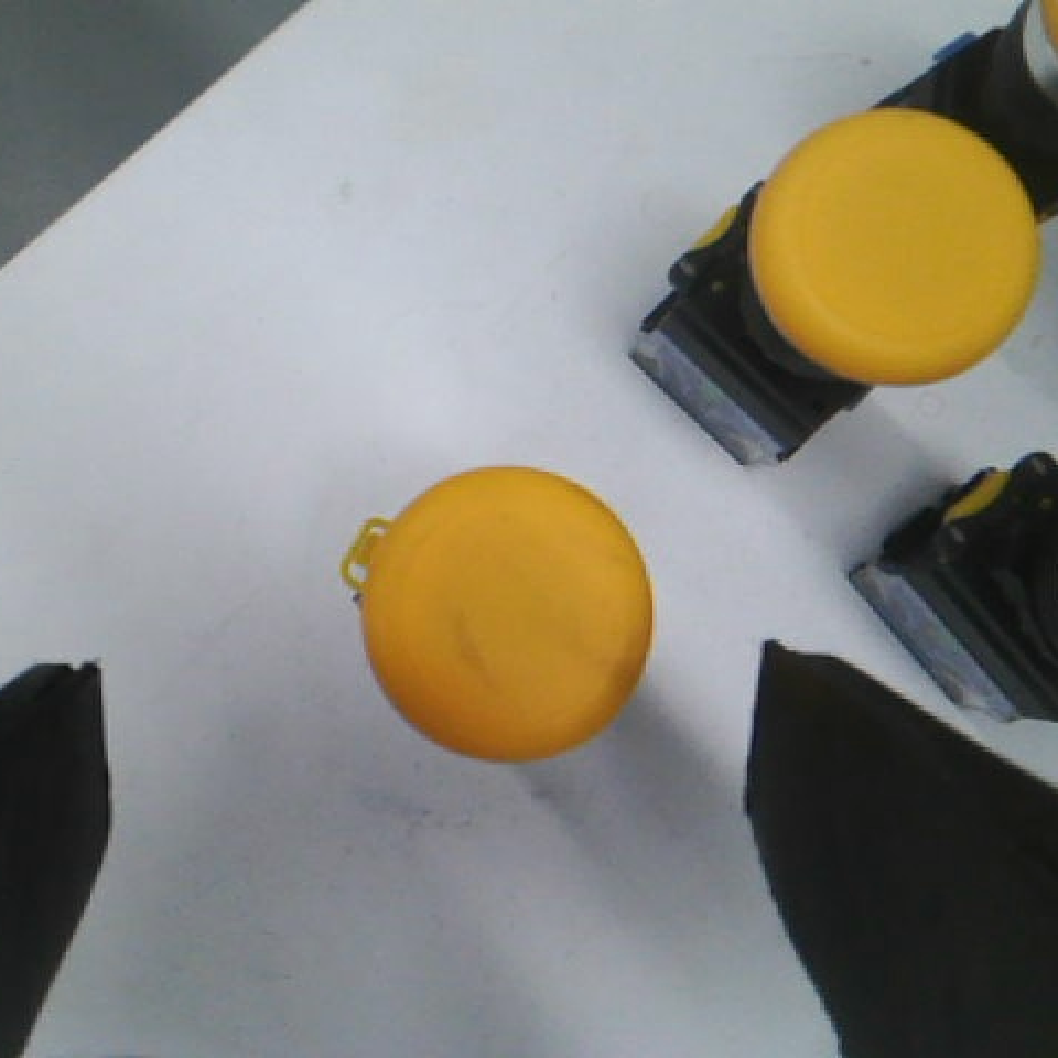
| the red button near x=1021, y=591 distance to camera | 16.5 cm |
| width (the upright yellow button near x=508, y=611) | 3.8 cm |
